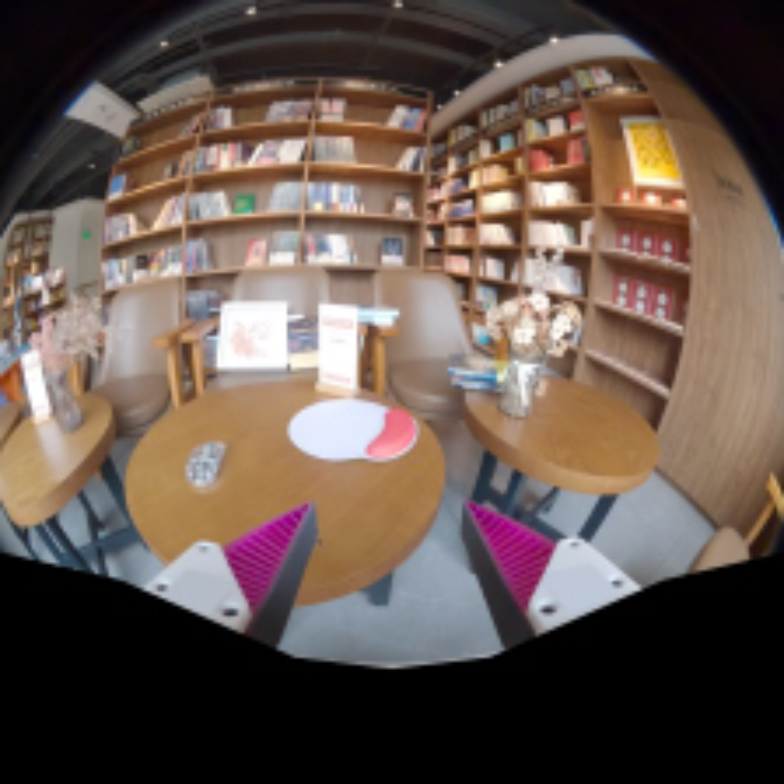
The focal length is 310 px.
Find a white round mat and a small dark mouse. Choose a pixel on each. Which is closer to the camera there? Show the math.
White round mat: pixel (344, 428), depth ≈ 59.6 cm
Small dark mouse: pixel (204, 463), depth ≈ 41.9 cm
Comparison: 41.9 < 59.6
Closer: small dark mouse
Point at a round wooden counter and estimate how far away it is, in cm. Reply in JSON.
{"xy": [246, 491], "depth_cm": 40.3}
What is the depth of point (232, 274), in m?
2.031
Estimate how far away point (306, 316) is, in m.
1.258
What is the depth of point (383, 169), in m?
1.792
